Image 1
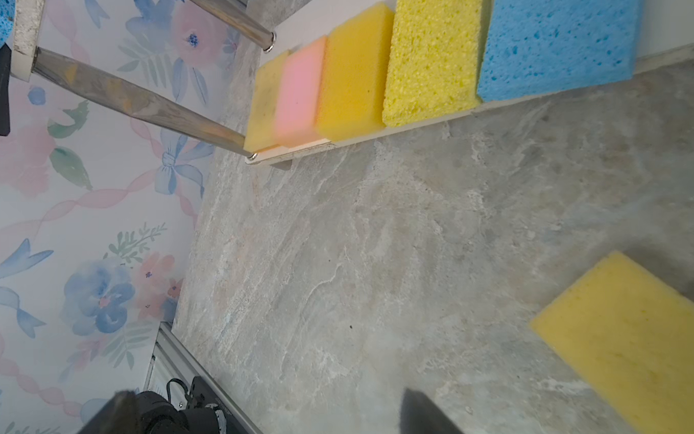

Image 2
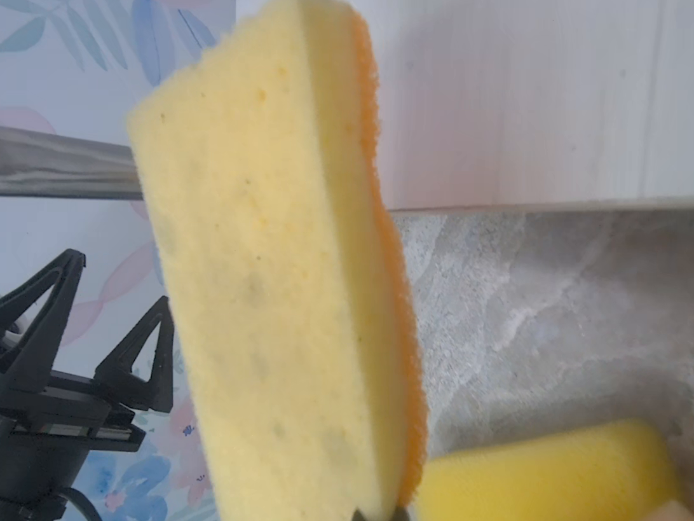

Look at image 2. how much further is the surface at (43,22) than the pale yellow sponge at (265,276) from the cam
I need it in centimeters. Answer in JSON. {"value_cm": 32.9}
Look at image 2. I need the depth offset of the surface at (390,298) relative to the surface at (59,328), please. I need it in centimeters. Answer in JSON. {"value_cm": -17.5}
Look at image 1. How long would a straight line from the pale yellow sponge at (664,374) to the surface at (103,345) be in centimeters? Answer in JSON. {"value_cm": 79.2}
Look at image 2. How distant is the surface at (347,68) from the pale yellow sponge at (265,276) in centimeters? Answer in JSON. {"value_cm": 4.3}
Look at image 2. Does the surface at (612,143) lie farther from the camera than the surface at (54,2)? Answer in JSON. {"value": false}
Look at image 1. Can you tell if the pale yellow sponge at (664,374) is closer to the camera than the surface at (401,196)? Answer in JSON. {"value": true}
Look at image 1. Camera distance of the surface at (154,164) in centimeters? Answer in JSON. {"value_cm": 65.4}
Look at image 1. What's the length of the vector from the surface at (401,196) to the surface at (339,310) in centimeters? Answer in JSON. {"value_cm": 14.0}
